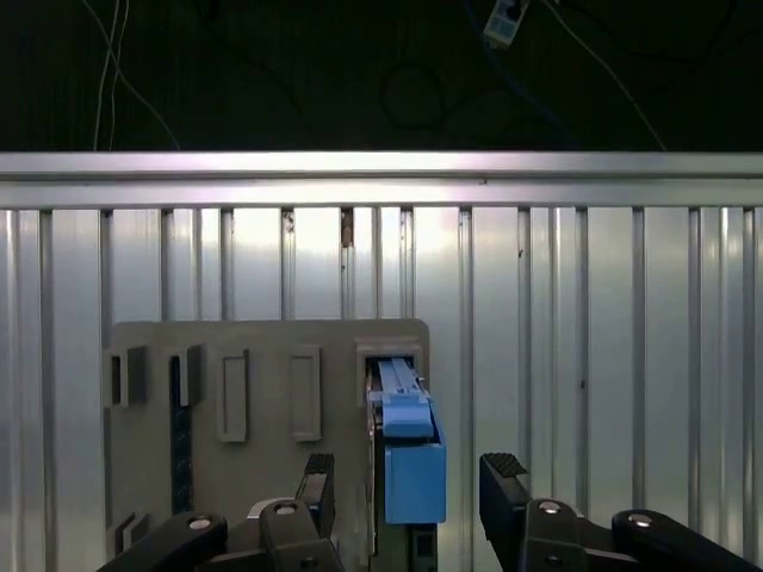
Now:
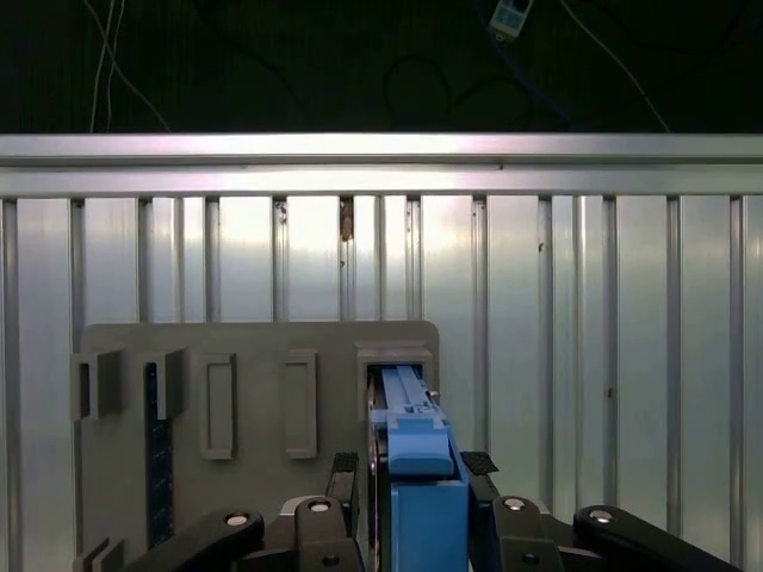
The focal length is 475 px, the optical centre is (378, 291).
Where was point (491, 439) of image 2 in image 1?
[476, 425]
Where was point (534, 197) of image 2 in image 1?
[514, 208]
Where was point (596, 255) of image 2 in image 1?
[570, 262]
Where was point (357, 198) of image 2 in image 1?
[356, 209]
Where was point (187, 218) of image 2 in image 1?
[204, 227]
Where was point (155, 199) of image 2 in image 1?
[176, 210]
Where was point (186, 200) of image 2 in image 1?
[203, 211]
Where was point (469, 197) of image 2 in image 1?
[456, 208]
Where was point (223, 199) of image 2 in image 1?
[237, 210]
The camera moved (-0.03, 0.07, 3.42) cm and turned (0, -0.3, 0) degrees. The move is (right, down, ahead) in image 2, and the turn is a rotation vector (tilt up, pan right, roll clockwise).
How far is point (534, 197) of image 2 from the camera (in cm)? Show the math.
Same point in image 1: (514, 208)
Lens distortion: small
Corrected for the turn = (514, 208) rotated by (0, 0.3, 0) degrees = (517, 208)
Disparity in x = 517 - 534 = -17 px
Pixels from centre = 517 - 378 = 139 px
Depth = (focal length * move right - pixels from centre * move ahead) / disparity = (475 * (-0.03) - 139 * 3.42) / (-17) = (-14.25 - 475.38) / (-17) = -489.63 / (-17) = 28.8 cm
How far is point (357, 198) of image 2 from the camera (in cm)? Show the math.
Same point in image 1: (356, 209)
Lens distortion: small
Corrected for the turn = (356, 209) rotated by (0, 0.3, 0) degrees = (358, 209)
Disparity in y = 209 - 198 = 11 px
Pixels from centre = 209 - 291 = -82 px
Depth = (focal length * move down - pixels from centre * move ahead) / disparity = (475 * 0.07 - (-82) * 3.42) / 11 = (33.25 - (-280.44)) / 11 = 313.69 / 11 = 28.5 cm
